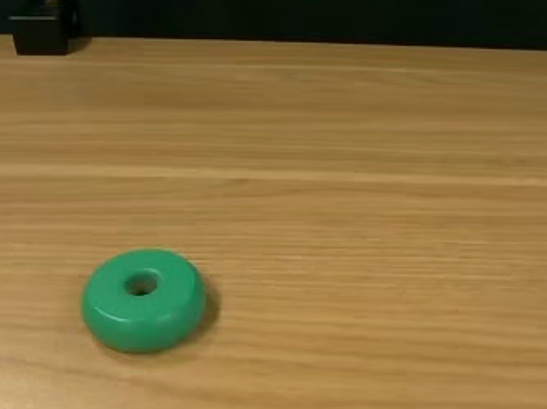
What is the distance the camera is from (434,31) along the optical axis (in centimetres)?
69.1

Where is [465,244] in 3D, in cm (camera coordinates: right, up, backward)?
(11.0, -2.3, -36.0)

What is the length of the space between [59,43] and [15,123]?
130 mm

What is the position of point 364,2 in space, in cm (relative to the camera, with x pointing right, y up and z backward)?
(9.8, 21.7, -68.5)

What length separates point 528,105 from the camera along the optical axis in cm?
50.4

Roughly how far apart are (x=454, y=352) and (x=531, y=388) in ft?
0.121

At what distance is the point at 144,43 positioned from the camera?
0.600m

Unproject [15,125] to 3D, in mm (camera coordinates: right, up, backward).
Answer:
(-188, 58, -470)

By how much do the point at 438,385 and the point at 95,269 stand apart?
0.607 feet

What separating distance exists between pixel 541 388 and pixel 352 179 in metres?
0.182

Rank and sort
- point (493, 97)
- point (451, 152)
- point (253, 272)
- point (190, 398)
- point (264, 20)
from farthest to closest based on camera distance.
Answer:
point (264, 20)
point (493, 97)
point (451, 152)
point (253, 272)
point (190, 398)

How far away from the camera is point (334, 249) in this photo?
0.356 meters

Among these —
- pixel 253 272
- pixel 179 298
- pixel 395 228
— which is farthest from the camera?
pixel 395 228

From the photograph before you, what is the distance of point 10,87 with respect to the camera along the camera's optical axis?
0.522m

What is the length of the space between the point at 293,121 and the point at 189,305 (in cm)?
21.8

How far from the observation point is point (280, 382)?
281 mm

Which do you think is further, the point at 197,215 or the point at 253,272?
the point at 197,215

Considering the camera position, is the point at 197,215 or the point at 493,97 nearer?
the point at 197,215

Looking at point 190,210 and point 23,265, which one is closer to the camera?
point 23,265

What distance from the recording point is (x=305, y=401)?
0.894 feet

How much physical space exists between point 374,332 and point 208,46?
37.3 cm

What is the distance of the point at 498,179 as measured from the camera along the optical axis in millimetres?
415

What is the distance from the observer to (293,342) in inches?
11.79
